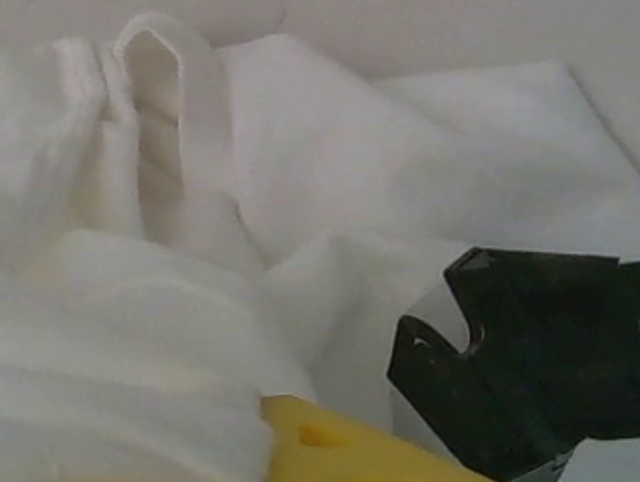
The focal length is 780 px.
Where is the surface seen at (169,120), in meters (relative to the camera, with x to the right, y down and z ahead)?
(-0.048, -0.039, 0.245)

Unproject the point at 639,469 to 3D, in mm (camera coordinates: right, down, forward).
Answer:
(63, 45, 166)

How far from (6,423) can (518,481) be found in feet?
0.431

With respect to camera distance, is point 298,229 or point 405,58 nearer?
point 298,229

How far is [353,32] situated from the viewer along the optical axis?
0.874 feet

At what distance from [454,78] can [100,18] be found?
0.635 ft

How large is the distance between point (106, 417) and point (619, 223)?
0.169 m

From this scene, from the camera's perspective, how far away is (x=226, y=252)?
0.686 ft

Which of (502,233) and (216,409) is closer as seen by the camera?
(216,409)

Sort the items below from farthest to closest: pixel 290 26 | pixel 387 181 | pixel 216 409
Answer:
pixel 290 26, pixel 387 181, pixel 216 409

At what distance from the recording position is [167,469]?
0.242 ft

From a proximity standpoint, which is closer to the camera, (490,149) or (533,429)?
(533,429)

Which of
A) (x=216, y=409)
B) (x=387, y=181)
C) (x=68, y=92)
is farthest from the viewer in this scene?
(x=68, y=92)

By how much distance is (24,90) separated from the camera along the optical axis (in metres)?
0.248

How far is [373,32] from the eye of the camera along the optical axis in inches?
10.31

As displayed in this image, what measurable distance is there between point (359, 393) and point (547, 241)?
0.213 feet

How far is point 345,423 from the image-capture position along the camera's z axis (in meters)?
0.086

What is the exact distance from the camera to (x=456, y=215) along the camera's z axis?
0.207 m

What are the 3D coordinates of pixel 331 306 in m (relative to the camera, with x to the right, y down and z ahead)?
(0.002, 0.014, 0.180)

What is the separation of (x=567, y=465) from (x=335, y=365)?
0.173 ft

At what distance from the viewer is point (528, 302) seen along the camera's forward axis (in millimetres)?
170

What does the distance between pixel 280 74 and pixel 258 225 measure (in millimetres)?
48

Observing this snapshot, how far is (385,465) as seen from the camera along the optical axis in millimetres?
77
